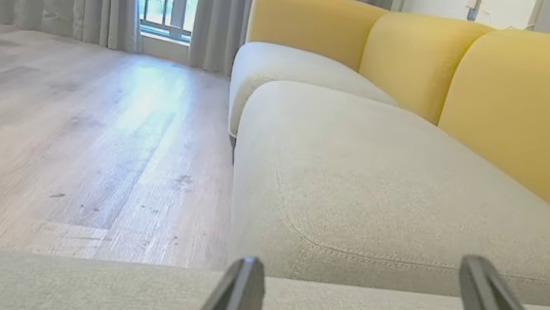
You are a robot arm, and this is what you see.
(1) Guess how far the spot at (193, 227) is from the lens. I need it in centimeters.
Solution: 128.7 cm or so.
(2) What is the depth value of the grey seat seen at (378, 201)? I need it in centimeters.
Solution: About 64.1 cm from the camera.
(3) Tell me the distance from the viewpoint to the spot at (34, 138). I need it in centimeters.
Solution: Somewhere near 165.8 cm.
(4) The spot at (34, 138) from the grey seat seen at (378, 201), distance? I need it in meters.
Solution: That's roughly 1.328 m.
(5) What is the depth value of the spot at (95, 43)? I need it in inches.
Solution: I'd say 140.0 in.
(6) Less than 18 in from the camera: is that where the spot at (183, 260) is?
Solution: no
